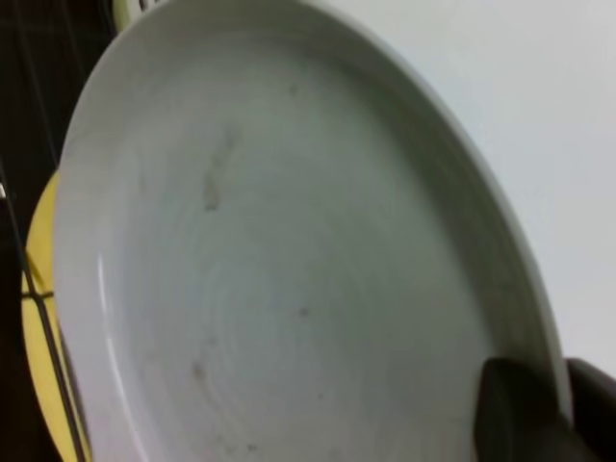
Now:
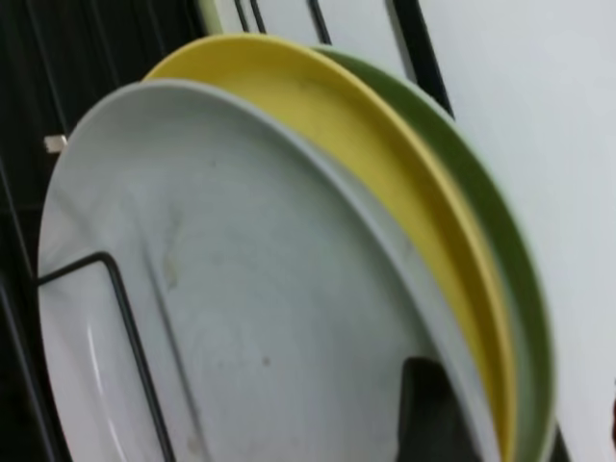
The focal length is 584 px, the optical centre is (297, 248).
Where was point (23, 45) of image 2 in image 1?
out of view
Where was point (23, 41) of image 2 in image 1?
out of view
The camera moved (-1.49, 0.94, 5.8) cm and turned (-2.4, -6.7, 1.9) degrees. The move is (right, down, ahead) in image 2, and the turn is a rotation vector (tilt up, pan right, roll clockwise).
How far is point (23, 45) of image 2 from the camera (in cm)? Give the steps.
Match in image 1: out of view, so can't triangulate
Estimated depth ≈ 27.3 cm
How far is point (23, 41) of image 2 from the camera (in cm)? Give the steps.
Match in image 1: out of view, so can't triangulate
Estimated depth ≈ 27.3 cm
